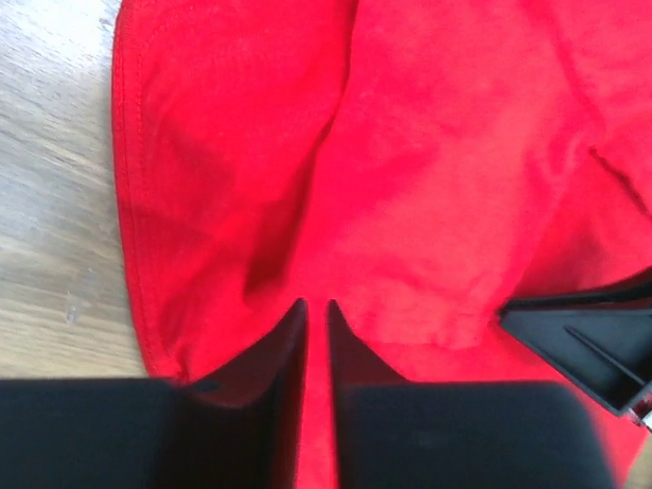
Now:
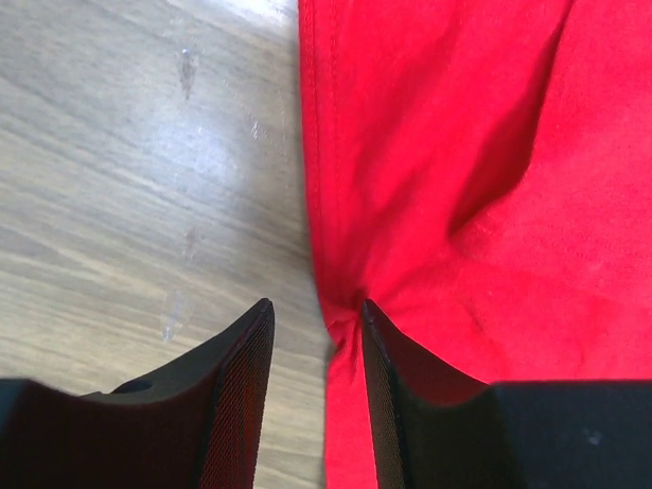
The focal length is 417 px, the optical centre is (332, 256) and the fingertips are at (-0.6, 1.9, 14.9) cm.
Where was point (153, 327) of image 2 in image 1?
[57, 308]
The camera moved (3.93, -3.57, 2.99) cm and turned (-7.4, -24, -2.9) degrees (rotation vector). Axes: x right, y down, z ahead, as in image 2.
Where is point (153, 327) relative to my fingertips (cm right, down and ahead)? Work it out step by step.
Same point in image 1: (57, 308)
Lens distortion: small
With the camera's turn undone = (57, 308) rotated by (7.4, 24, 2.9) degrees = (263, 242)
Shift in x = 263 − 153 = 110 px
Pixels from centre = 263 − 332 = -69 px
Depth = (focal length × move right − pixels from centre × move ahead) ÷ shift = (417 × 3.93 − (-69) × 2.99) ÷ 110 = (1638.81 − (-206.31)) ÷ 110 = 1845.12 ÷ 110 = 16.8 cm
Right of the camera = (x − centre x) × depth ÷ focal length = (153 − 332) × 16.8 ÷ 417 = -7.2 cm
Down from the camera = (y − centre y) × depth ÷ focal length = (327 − 256) × 16.8 ÷ 417 = 2.9 cm
From the fingertips = (right, down, depth) − fingertips = (-7.2, 2.9, 16.8) − (-0.6, 1.9, 14.9) = (-6.6, 1.0, 1.9) cm
Between the fingers? no
